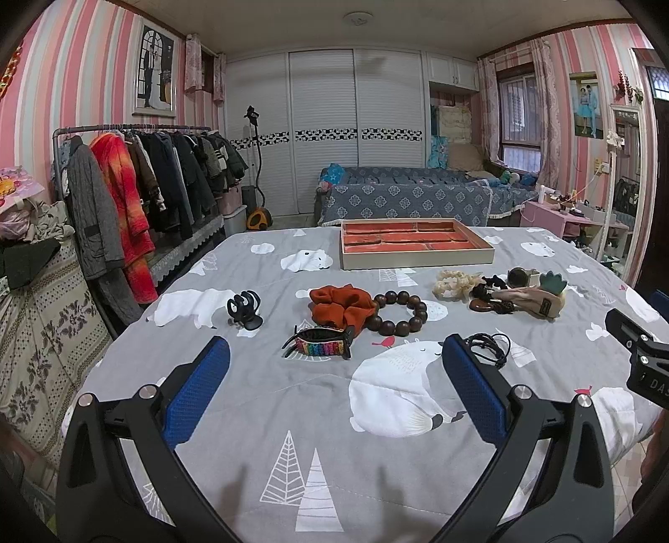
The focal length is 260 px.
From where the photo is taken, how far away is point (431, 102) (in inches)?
129.42

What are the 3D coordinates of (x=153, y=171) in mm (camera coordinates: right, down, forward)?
(-1117, -585, 1239)

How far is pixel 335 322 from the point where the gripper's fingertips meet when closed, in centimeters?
19.5

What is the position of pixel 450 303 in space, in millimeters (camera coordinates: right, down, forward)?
(184, 59, 376)

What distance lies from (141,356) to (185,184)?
178.1cm

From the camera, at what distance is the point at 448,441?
17.5cm

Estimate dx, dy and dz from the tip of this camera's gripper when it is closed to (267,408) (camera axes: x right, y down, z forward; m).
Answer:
(-0.067, 0.110, 0.097)

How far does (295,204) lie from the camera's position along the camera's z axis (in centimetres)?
377.2

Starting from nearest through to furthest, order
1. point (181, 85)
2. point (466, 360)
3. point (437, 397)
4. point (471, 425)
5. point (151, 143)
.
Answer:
point (466, 360), point (471, 425), point (437, 397), point (151, 143), point (181, 85)

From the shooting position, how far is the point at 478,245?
1.819ft

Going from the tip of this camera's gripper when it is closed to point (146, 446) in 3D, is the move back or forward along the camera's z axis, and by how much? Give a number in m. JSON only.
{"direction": "back", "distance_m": 0.091}

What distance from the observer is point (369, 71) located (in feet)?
9.60

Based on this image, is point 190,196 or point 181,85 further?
point 181,85

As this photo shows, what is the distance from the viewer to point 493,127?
9.122ft

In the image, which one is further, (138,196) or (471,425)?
(138,196)

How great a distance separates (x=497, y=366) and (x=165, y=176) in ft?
6.08

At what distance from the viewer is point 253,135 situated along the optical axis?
322.9cm

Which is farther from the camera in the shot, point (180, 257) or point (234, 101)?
point (234, 101)

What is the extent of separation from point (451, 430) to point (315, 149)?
376.9 cm

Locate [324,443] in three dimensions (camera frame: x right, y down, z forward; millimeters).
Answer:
(-9, 158, 191)

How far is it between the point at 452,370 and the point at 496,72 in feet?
14.02

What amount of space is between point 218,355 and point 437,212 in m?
1.93

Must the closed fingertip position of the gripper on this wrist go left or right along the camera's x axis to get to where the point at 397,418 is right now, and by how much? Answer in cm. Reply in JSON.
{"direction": "right", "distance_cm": 6.0}

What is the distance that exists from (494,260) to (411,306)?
0.951 ft

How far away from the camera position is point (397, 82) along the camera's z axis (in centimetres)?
299.4

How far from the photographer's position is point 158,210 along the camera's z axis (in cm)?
139.9

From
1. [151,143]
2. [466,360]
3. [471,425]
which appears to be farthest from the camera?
[151,143]
